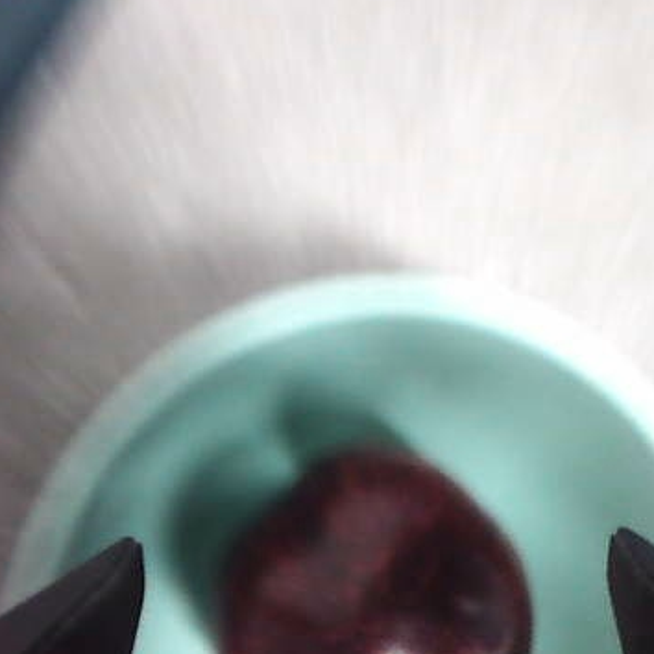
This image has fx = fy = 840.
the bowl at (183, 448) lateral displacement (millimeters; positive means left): 42
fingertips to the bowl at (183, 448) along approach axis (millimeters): 52
